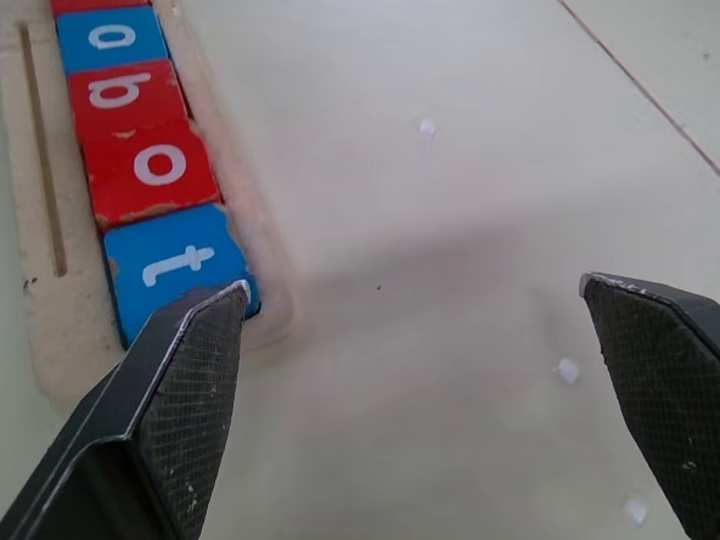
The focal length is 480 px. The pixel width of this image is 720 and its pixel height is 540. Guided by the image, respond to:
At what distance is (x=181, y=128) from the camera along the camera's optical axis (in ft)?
0.45

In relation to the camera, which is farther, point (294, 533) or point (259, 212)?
point (259, 212)

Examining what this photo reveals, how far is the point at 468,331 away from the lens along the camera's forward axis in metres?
0.13

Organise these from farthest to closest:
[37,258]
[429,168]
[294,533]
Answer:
[429,168], [37,258], [294,533]

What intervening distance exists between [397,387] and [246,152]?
3.48 inches

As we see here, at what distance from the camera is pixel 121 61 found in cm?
15.1

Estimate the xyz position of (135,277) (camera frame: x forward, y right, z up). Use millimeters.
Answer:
(111, -52, -2)

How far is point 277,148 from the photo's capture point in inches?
6.15

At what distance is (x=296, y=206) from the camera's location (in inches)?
5.70

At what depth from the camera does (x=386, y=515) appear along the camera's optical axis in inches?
3.96

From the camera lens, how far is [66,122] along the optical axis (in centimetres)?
14.4

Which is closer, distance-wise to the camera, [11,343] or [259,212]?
[11,343]

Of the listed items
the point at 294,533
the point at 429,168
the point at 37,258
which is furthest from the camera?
the point at 429,168

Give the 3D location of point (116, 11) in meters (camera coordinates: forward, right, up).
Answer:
(0.164, -0.084, 0.089)

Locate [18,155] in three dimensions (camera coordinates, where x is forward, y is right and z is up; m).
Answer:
(0.136, -0.098, 0.033)

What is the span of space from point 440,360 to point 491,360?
14 millimetres

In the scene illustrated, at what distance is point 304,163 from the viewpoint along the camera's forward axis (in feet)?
0.51

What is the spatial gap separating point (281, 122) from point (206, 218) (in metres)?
0.06

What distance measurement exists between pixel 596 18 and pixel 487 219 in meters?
0.14

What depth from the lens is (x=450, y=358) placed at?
0.12 meters

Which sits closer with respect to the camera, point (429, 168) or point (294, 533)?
point (294, 533)

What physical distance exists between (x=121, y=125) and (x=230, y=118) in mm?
37

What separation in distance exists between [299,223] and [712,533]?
11.2cm
